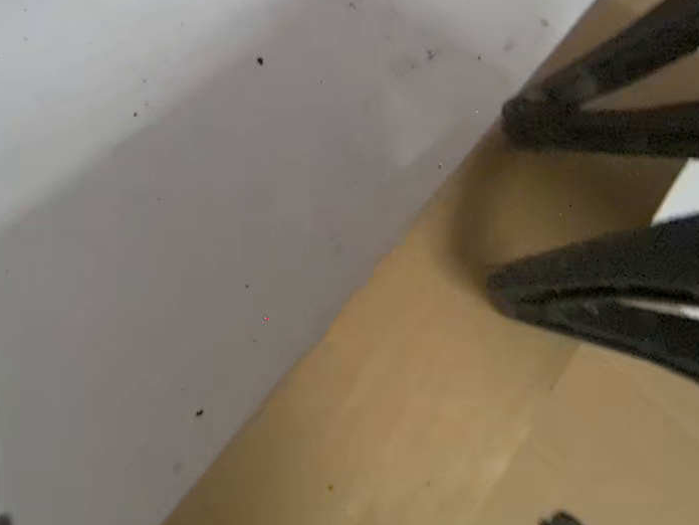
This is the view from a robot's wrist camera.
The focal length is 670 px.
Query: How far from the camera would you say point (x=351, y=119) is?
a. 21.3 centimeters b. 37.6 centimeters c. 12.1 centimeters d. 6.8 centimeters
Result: b
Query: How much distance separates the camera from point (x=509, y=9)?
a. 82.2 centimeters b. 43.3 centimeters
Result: b
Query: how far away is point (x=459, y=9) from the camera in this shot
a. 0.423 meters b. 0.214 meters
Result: a
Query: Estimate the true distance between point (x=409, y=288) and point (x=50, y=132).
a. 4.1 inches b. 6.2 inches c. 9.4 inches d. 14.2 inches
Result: c
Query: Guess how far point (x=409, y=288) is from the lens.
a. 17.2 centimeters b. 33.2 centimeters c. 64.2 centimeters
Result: a
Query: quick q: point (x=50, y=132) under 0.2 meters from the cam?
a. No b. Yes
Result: a
